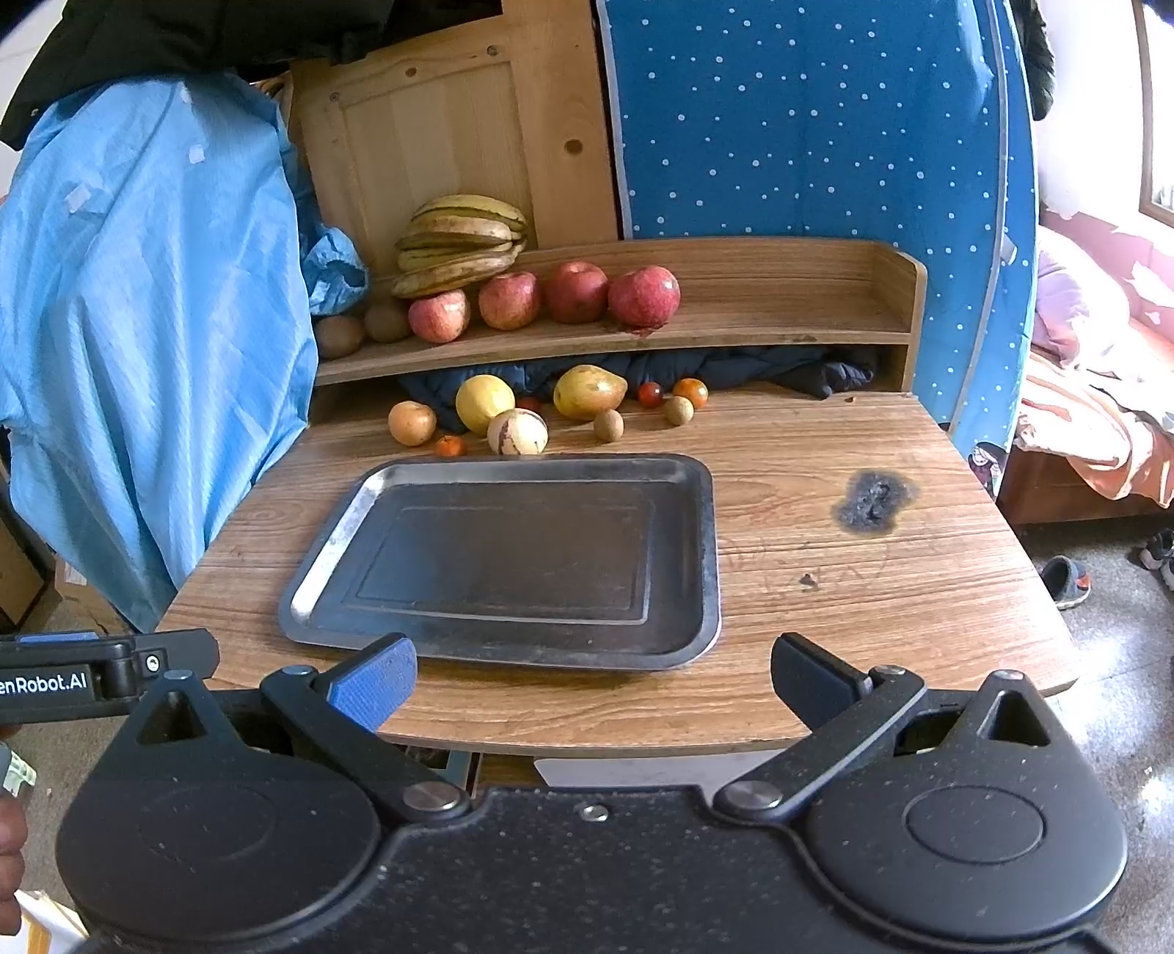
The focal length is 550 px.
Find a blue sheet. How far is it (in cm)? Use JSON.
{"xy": [165, 273], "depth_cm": 34.4}
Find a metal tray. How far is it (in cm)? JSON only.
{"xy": [577, 561], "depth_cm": 37.7}
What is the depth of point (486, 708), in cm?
29.3
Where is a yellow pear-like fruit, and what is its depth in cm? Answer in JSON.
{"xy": [585, 392], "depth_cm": 48.6}
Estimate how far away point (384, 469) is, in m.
0.47
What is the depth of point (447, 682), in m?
0.31
